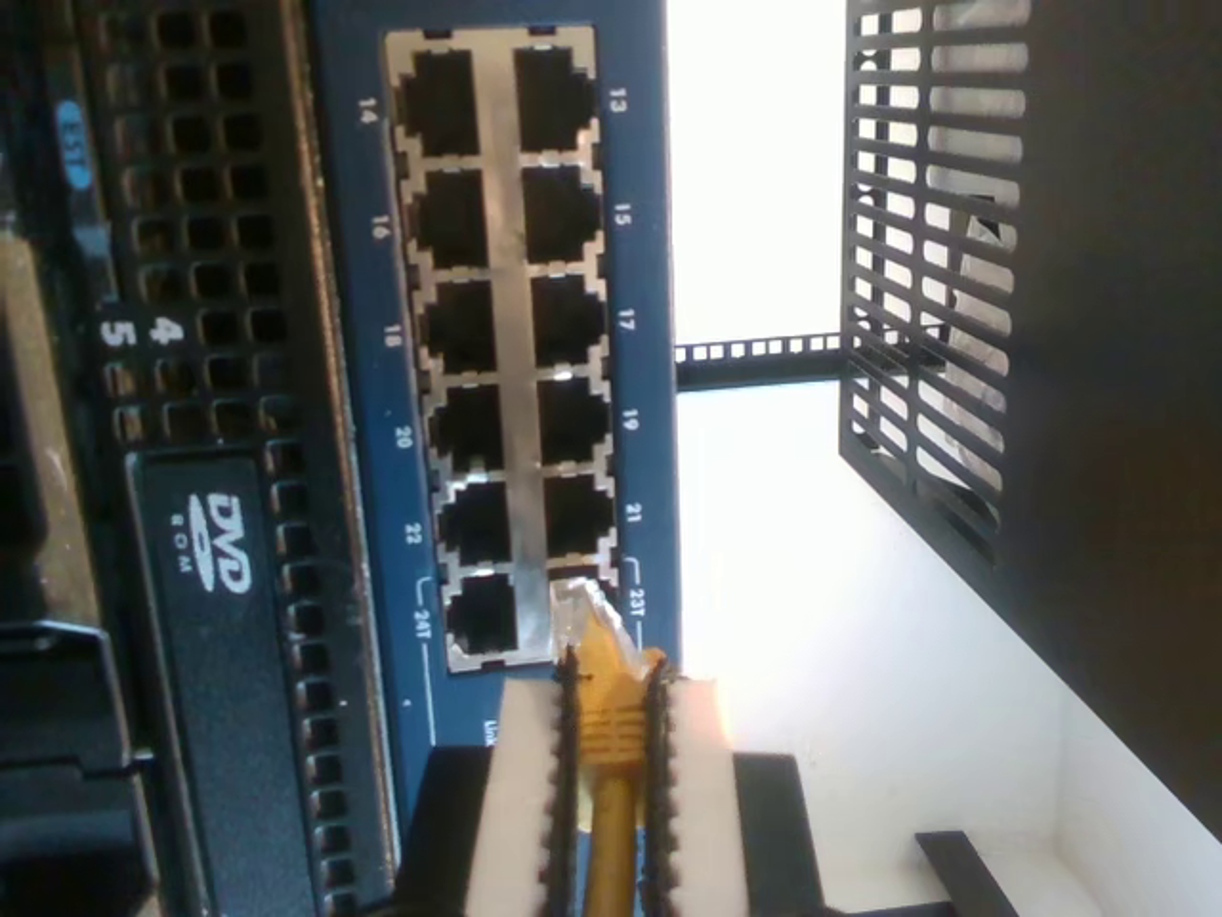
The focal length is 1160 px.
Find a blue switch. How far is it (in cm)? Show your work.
Position in the image: (365, 344)
Edge pixels: (354, 409), (674, 400)
Size in pixels = sqrt((674 - 354)**2 + (409 - 400)**2) = 320 px
Physical size ~ 4.3 cm
Depth = focal length * physical size / size in pixels = 1160 * 4.3 / 320 = 15.6 cm
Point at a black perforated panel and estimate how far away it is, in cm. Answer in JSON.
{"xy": [955, 287], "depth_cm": 44.8}
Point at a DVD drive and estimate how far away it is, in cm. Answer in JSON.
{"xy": [231, 537], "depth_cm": 14.8}
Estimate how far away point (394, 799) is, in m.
0.17
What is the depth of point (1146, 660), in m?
0.34
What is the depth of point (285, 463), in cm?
14.6
